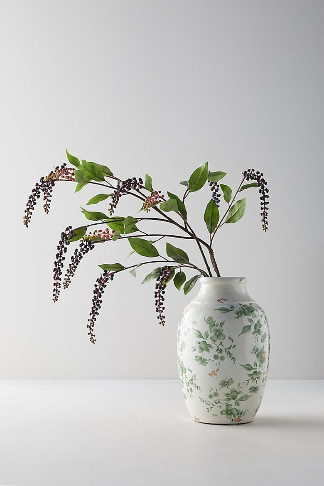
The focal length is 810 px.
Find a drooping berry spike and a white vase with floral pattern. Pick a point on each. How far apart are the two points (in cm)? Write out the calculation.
Drooping berry spike: at (60, 261), depth ≈ 215.5 cm
White vase with floral pattern: at (222, 353), depth ≈ 218.5 cm
Offset across the image ≈ 50.1 cm
Depth offset = 218.5 − 215.5 = 3.0 cm
Straight-line distance = √(offset across the image² + depth offset²) = √(50.1² + 3.0²) = 50.2 cm
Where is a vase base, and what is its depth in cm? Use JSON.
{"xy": [222, 423], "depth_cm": 223.2}
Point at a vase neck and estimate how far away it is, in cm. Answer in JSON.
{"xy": [223, 290], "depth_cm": 225.4}
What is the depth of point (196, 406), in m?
2.242
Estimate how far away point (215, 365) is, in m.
2.185
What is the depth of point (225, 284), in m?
2.259
